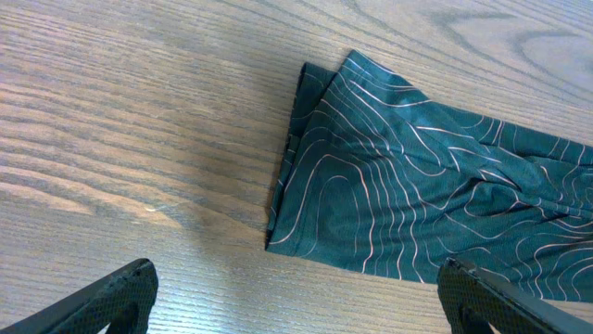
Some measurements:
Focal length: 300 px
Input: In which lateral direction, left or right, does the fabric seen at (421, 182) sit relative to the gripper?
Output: Hmm, right.
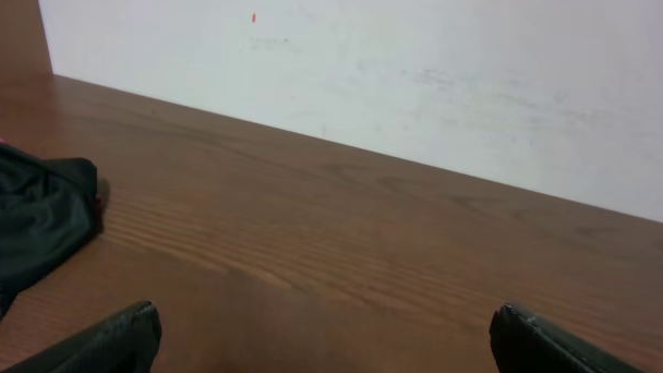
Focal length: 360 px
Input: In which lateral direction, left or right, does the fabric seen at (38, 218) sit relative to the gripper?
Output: Hmm, left.
